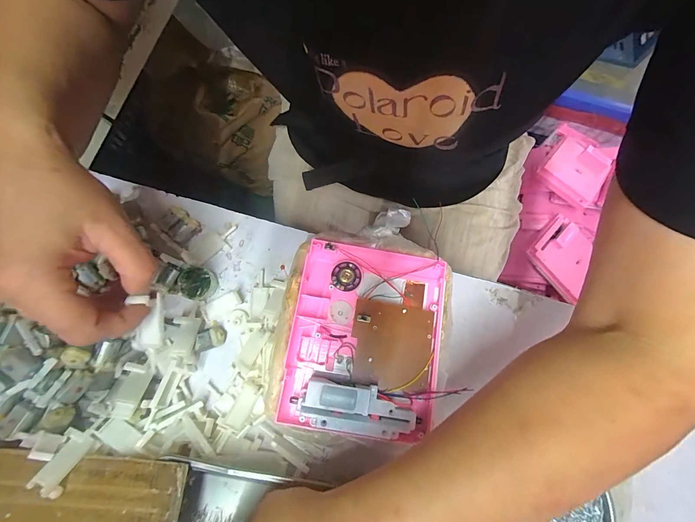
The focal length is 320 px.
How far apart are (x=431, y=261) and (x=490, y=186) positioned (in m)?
0.20

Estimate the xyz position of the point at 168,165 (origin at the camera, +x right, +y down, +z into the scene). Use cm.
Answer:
(-46.3, -25.0, 84.7)

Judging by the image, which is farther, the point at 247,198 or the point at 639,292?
the point at 247,198

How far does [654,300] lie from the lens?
16.2 cm

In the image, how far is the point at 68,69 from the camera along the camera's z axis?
0.25m

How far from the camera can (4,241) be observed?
17.8 cm

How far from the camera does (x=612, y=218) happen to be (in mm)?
182

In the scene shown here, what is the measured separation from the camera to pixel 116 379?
0.978 feet

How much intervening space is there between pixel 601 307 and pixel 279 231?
28.9 cm

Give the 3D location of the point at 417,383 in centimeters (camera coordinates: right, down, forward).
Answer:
(6.2, 10.8, 28.4)

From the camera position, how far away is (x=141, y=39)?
1.396 feet

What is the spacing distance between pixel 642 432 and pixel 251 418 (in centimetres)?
28.3

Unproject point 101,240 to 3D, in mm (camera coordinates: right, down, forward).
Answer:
(-151, -13, 204)

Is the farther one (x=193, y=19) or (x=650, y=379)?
(x=193, y=19)

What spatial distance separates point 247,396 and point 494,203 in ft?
1.27

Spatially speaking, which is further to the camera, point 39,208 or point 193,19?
point 193,19

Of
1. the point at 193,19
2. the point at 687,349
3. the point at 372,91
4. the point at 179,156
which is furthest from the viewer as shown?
the point at 179,156

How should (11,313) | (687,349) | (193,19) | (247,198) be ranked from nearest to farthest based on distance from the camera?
(687,349) < (11,313) < (193,19) < (247,198)

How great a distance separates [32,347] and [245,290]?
0.563 feet

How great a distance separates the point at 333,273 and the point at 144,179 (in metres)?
0.71

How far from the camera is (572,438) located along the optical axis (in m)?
0.16

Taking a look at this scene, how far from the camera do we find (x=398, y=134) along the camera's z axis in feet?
0.88

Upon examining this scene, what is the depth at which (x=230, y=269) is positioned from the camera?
34.4 centimetres
